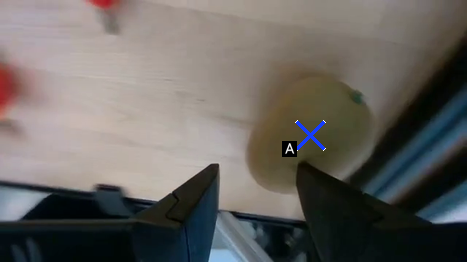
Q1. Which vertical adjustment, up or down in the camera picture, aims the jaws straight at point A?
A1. Up.

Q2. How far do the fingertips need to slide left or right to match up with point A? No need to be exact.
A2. 1 inch right.

